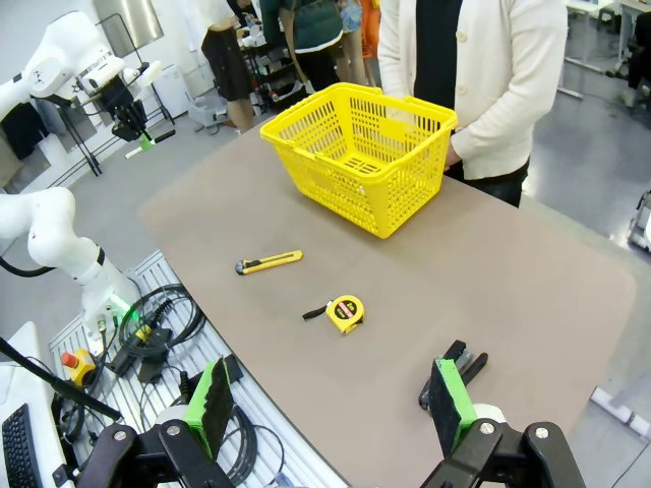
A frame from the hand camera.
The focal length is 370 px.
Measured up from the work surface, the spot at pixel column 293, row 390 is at 0.0 cm.
